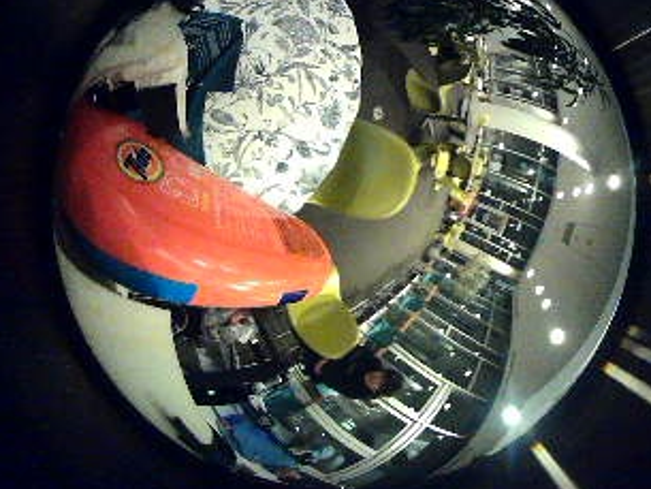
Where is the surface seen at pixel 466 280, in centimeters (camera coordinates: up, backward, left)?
(-129.0, -357.8, -387.7)

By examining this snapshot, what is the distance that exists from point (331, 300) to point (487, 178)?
6195mm

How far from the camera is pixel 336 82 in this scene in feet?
0.907

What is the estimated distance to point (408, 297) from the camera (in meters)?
3.134

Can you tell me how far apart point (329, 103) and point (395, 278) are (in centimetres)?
385.7

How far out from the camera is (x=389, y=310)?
3.299 m

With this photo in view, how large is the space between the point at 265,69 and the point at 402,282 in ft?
13.823

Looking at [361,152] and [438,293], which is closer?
[361,152]

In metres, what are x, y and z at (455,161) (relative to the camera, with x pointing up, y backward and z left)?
(1.297, -1.927, -2.221)

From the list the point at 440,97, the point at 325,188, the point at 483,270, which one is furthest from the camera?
the point at 483,270

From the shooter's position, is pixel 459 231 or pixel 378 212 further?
pixel 459 231

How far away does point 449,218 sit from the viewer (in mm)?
4168

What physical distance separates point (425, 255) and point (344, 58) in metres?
5.133

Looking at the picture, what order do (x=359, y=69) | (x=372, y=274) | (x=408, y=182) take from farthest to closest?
1. (x=372, y=274)
2. (x=408, y=182)
3. (x=359, y=69)

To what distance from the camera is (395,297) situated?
339.4 centimetres

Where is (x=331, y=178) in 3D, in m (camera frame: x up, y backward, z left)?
(0.332, -0.765, -0.029)

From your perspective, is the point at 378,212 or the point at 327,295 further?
the point at 327,295

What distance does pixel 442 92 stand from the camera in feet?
3.053

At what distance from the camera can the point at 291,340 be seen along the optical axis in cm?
198.4

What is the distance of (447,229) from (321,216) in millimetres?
4682

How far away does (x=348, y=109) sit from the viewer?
34.3 cm

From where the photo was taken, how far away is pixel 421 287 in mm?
3412

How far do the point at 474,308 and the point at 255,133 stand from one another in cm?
526.8
